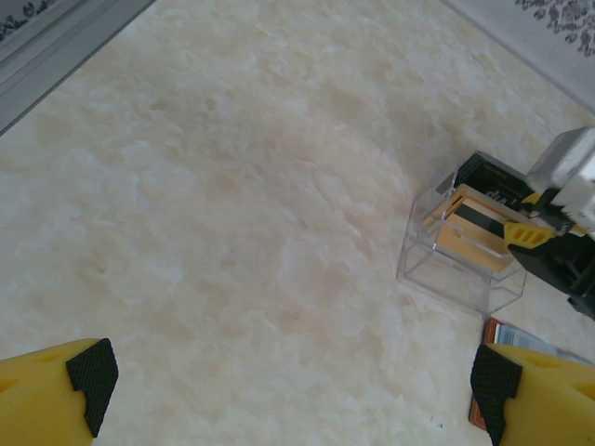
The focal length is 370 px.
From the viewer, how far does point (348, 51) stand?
1.424 feet

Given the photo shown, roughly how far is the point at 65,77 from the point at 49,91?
19 mm

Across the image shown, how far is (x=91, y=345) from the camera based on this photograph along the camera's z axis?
3.35 inches

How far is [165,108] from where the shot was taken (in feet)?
1.096

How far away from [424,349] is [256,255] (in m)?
0.179

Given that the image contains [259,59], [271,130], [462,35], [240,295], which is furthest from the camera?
[462,35]

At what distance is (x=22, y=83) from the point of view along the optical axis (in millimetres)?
311

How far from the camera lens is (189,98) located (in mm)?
345

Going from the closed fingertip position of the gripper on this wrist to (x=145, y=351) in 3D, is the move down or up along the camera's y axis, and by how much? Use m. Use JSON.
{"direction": "down", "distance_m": 0.057}

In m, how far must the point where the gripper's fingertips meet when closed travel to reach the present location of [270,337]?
0.212

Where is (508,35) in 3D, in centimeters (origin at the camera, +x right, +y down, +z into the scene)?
(33.3, -29.2, 55.5)

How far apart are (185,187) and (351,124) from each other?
194 mm

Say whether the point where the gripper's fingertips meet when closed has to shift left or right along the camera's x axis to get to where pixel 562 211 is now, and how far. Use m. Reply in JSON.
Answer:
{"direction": "right", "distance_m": 0.161}

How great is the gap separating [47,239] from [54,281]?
32 mm

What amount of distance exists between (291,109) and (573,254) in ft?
0.893

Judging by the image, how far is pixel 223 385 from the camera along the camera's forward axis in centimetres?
27.4

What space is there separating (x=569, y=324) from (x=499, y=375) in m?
0.422

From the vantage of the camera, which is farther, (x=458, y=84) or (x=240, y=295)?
(x=458, y=84)

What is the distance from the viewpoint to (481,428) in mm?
329

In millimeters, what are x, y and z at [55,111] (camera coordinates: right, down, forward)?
(-196, -95, 301)

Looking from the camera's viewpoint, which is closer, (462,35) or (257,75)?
(257,75)

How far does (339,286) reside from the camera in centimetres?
33.1

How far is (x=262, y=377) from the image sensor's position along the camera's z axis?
0.934 ft

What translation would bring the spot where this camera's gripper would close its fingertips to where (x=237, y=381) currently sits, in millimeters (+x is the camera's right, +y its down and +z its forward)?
(-42, 84, 184)

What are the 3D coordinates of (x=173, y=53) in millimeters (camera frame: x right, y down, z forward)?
(-116, -169, 356)

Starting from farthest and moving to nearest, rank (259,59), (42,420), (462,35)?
(462,35) > (259,59) > (42,420)
